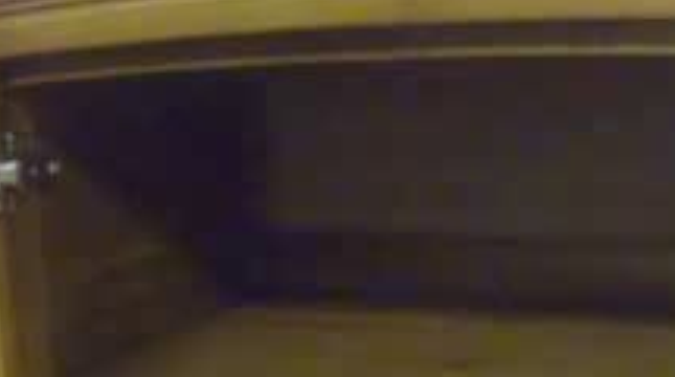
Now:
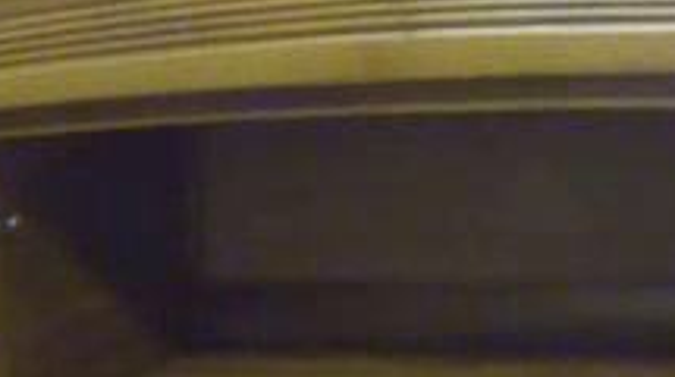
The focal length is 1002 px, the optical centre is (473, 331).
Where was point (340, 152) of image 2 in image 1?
[404, 105]
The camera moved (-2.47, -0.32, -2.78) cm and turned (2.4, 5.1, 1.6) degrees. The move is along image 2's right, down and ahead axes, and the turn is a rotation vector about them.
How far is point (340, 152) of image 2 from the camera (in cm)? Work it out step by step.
Same point in image 1: (404, 105)
Lens distortion: too large to triangulate
Depth by eye ≈ 91.8 cm
